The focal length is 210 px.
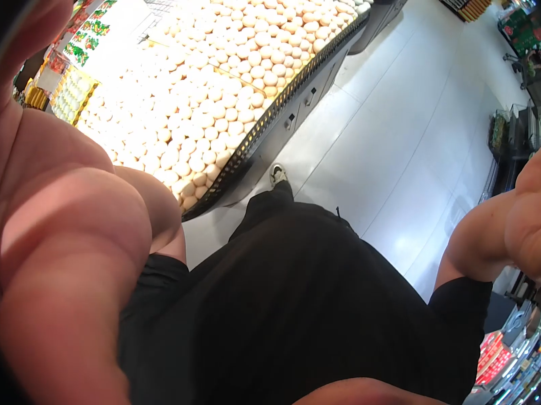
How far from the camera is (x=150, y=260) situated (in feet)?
0.695

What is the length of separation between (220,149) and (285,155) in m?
0.952

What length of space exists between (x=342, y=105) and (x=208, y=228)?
140.2 centimetres

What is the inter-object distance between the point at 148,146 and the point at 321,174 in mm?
1136

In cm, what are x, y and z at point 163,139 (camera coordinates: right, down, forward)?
(-33.4, -19.1, 56.1)

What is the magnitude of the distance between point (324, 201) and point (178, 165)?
1.095 metres

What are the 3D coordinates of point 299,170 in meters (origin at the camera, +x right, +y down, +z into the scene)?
(0.204, -0.227, 1.470)

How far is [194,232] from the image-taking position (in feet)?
4.810

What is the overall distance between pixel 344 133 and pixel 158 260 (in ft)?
4.843

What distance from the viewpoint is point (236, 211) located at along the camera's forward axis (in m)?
1.608

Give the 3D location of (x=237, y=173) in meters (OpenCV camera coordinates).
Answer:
(-0.116, -0.101, 0.717)

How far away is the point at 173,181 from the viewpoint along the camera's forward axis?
587 millimetres

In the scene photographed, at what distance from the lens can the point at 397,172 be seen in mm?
1388

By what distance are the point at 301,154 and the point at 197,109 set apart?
99.6 cm

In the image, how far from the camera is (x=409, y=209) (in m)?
1.395

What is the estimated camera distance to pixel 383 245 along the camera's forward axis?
139.4 cm

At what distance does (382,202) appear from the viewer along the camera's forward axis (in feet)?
4.579

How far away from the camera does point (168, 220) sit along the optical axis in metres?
0.223
